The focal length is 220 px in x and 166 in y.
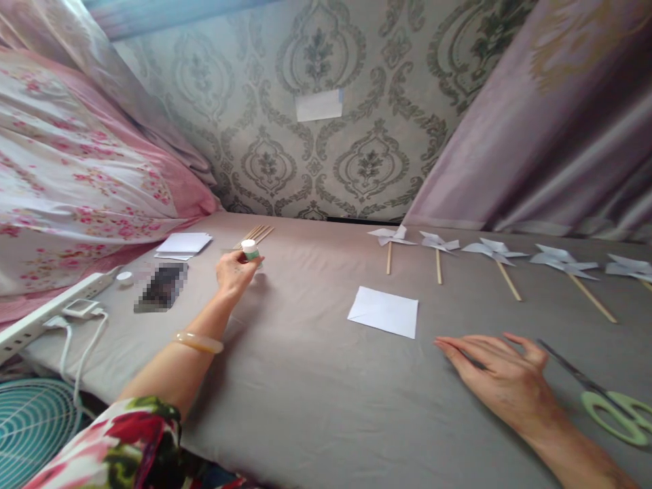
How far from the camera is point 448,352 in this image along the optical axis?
12.38 inches

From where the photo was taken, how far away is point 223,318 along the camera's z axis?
29.7cm

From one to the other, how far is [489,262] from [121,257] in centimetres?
95.6

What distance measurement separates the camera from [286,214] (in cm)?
92.8

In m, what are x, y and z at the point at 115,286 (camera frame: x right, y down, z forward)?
(-0.481, 0.129, 0.412)

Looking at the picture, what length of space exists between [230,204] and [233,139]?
13.58 inches

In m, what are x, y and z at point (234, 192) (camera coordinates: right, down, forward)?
(-0.400, -0.300, 0.897)

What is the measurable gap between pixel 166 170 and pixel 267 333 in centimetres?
67.7

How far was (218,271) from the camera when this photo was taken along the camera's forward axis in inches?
13.97

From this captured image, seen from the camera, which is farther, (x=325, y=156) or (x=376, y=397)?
(x=325, y=156)

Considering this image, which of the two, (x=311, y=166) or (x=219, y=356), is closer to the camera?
(x=219, y=356)

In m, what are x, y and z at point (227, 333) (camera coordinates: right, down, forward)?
(-0.163, 0.195, 0.328)

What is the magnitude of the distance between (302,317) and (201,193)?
682mm

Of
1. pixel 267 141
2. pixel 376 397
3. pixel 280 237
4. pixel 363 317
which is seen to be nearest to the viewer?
pixel 376 397

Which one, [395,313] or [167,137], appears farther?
[167,137]

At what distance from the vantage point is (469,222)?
72.3cm

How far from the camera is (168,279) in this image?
43.7 centimetres

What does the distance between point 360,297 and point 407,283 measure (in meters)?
0.115

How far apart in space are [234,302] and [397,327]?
27.4cm

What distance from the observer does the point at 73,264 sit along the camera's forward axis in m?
0.426

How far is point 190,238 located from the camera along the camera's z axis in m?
0.573

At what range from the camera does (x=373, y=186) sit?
78.7cm

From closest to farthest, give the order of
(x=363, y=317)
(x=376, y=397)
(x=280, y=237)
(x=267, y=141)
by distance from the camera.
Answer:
(x=376, y=397) → (x=363, y=317) → (x=280, y=237) → (x=267, y=141)
